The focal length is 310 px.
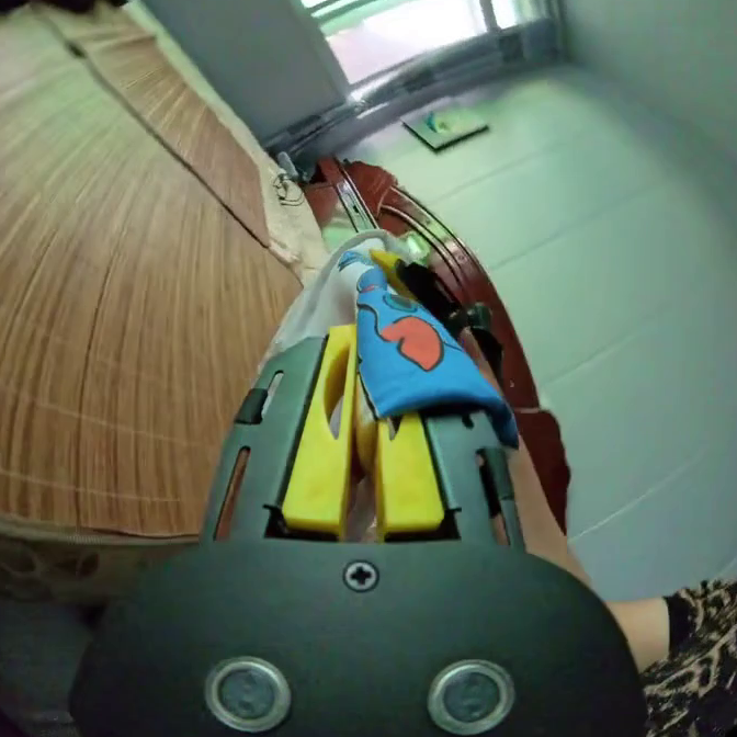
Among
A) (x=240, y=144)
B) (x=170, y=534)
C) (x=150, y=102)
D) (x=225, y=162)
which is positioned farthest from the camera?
(x=240, y=144)

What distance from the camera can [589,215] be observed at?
1.325m

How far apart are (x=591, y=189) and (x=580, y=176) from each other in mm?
128

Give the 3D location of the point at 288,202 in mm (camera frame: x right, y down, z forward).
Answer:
(-422, -872, 1454)

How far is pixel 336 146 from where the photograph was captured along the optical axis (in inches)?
87.97

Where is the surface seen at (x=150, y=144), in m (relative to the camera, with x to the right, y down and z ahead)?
(-0.514, -0.511, 0.489)

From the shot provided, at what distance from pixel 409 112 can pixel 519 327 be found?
2.215 metres

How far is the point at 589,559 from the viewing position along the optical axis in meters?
0.917

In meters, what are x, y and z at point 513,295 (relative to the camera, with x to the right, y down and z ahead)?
(0.706, -0.339, 1.377)

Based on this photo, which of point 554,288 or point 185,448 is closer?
point 185,448

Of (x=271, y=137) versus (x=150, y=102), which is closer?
(x=150, y=102)

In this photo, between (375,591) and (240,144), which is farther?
(240,144)

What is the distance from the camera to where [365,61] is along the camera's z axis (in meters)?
1.755

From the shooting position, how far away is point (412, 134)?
2.038m

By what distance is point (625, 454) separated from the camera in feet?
3.240

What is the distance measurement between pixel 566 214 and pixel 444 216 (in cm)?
71.9

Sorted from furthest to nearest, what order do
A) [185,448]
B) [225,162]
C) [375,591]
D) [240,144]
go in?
[240,144]
[225,162]
[185,448]
[375,591]

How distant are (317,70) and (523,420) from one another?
2.696 metres

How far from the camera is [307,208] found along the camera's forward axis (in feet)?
5.140

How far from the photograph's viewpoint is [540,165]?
1528 millimetres

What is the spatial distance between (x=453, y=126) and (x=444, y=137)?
169mm

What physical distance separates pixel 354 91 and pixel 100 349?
2.830 metres

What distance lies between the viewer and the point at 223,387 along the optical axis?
48.4 centimetres
